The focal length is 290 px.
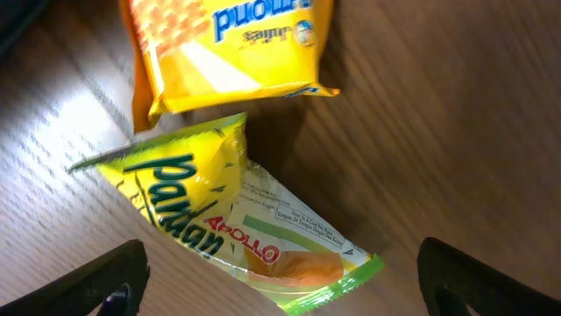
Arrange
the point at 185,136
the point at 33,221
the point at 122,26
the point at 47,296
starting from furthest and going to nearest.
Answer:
the point at 33,221, the point at 122,26, the point at 185,136, the point at 47,296

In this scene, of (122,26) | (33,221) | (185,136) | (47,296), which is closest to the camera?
(47,296)

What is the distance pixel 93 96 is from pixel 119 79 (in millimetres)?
14

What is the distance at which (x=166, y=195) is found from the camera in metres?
0.087

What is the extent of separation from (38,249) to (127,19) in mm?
121

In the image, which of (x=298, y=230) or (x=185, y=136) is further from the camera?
(x=298, y=230)

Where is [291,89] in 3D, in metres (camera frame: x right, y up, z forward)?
(0.005, 0.023, 0.097)

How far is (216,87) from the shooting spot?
0.095 meters

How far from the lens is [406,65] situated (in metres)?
0.118

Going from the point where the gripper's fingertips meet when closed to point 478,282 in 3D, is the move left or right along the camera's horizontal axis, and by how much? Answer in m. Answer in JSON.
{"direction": "right", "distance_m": 0.046}

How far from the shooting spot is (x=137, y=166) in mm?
86

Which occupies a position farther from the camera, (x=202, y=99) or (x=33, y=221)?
(x=33, y=221)

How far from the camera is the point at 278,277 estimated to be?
11.0 cm

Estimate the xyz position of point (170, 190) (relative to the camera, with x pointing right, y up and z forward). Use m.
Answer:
(-0.033, -0.010, 0.087)

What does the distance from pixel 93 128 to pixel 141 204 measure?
0.055 m

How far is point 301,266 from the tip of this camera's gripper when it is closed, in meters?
0.024

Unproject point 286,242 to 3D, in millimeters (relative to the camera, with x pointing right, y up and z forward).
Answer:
(3, -34, 113)

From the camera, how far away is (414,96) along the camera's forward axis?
12.3cm

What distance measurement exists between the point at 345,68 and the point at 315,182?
0.051 metres

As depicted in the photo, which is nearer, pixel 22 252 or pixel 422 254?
pixel 422 254

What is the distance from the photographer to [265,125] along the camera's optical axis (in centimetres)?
12.3

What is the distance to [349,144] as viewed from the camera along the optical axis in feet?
0.419

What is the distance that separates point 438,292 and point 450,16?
104mm

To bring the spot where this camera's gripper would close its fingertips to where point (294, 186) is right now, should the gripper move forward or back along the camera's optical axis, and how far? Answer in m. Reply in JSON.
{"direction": "forward", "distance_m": 0.038}

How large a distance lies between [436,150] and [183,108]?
112 millimetres

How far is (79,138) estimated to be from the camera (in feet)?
0.396

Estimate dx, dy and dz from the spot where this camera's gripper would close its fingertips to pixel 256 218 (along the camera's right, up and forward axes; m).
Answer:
(-0.008, 0.011, 0.016)
